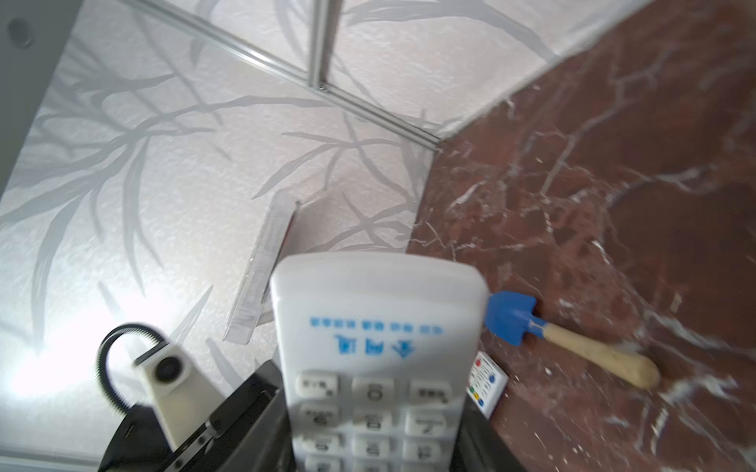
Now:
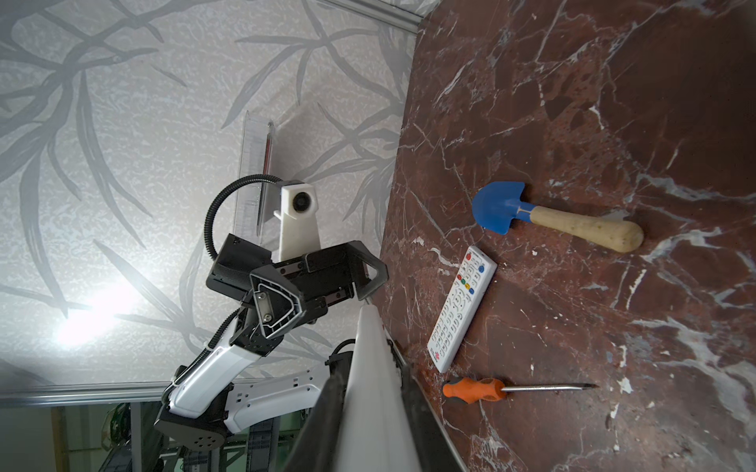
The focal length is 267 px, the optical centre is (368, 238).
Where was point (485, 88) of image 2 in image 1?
[496, 206]
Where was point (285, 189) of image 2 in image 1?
moved
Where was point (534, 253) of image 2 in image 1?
[548, 371]
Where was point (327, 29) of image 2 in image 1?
[359, 136]
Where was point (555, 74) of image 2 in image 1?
[560, 208]
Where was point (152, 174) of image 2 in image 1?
[177, 228]
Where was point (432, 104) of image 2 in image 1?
[445, 209]
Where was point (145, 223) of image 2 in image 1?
[154, 273]
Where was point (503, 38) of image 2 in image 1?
[512, 170]
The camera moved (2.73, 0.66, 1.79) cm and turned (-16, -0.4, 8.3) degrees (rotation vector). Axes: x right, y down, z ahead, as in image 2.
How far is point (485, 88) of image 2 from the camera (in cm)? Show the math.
Same point in image 1: (496, 206)
Lens distortion: small, but non-square pixels can throw off triangulation
Depth ≈ 39.9 cm
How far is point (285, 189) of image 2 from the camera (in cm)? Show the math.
Same point in image 1: it moved, so can't triangulate
Depth ≈ 27.3 cm
